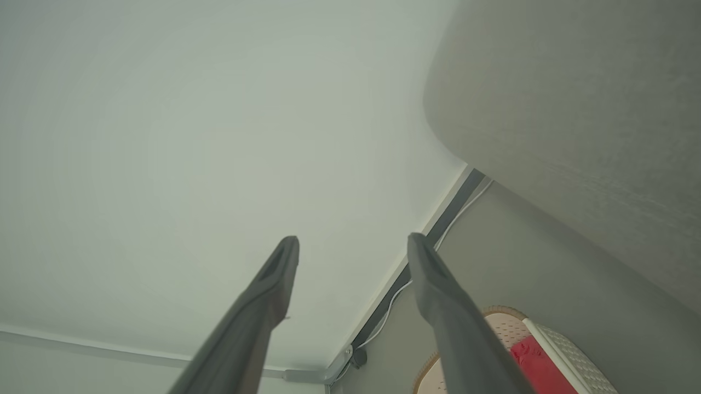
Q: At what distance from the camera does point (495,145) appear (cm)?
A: ~26.5 cm
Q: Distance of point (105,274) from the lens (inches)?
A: ~27.7 in
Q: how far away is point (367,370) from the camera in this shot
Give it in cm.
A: ~93.5 cm
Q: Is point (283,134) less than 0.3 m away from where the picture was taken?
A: No
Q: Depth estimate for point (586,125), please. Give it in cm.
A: ~17.3 cm
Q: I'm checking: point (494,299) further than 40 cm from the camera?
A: Yes
